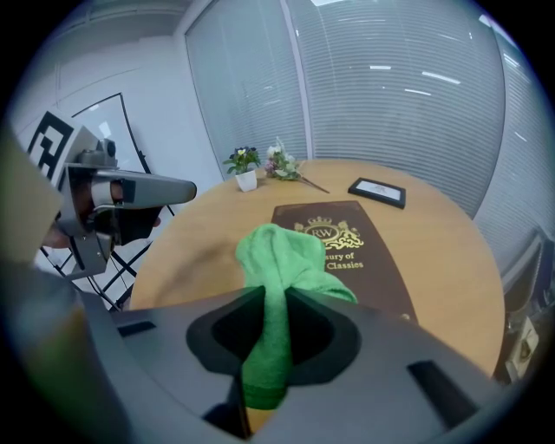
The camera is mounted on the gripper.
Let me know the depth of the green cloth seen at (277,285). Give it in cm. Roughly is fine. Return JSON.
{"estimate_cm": 10}

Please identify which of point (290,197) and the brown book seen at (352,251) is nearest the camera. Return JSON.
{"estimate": "brown book seen at (352,251)"}

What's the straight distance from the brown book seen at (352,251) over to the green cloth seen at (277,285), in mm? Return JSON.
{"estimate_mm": 92}

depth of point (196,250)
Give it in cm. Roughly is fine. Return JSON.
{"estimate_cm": 25}

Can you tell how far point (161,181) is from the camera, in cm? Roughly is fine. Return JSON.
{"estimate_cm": 9}

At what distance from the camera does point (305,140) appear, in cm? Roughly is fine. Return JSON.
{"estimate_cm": 70}

